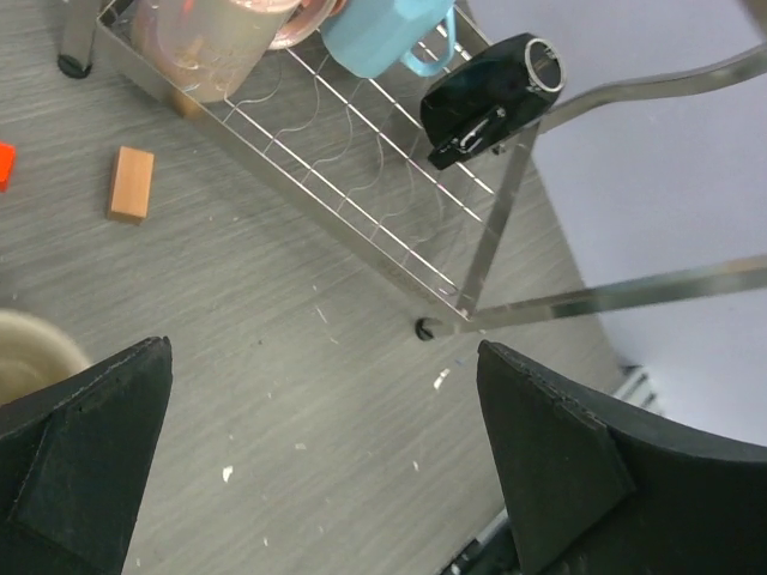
If the pink-beige mug seen at (203, 38) were pushed directly away from the light blue cup seen at (372, 35), would it move to the left or right in the image?
(a) right
(b) left

b

Suppose the image is rotated so its left edge becomes the top edge. Would the light blue cup seen at (372, 35) be below or above the pink-beige mug seen at (203, 38)?
(a) above
(b) below

b

